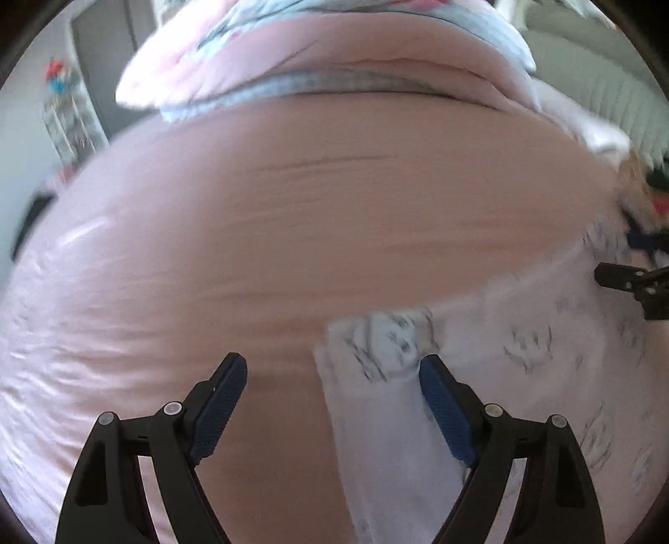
- What is the depth value of point (297, 373), in metres? Roughly is fine.
- 0.12 meters.
- Is it point (515, 360) or point (235, 186) that's closer to the camera?
- Point (515, 360).
- the depth at point (432, 474), in metres? Roughly is fine.
- 0.08 meters.
- How far away from the viewer does point (498, 334) sit, in metres? Roughly is fine.
- 0.12 meters.
- From this vantage point, how far off is point (386, 399), in metres? Roughly is fine.
- 0.11 meters.
- What depth would a depth sensor at the camera report for point (244, 471), in metres? Roughly is fine.
- 0.09 meters.
